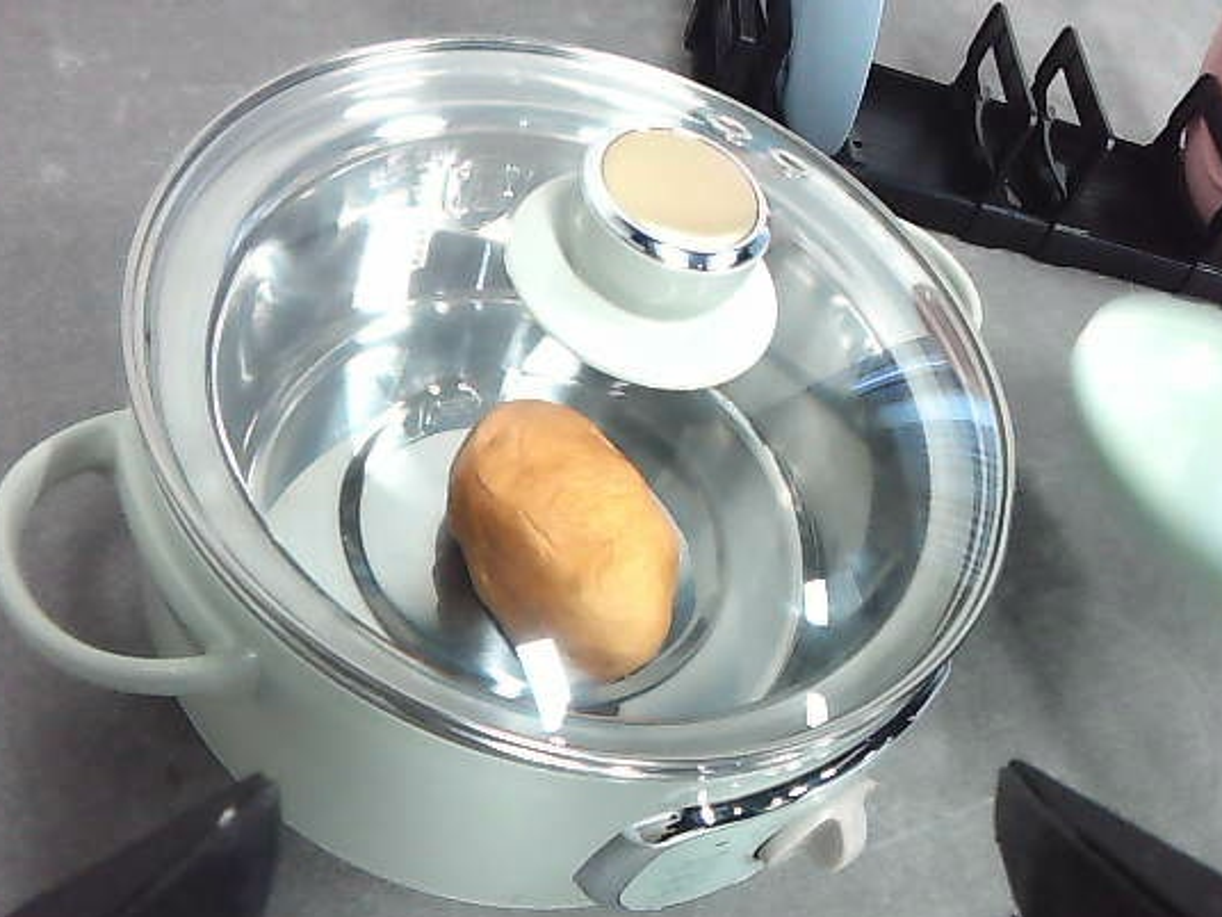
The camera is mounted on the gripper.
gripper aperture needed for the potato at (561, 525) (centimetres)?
Around 8.7cm, I'd say.
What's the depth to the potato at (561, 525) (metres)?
0.296m.
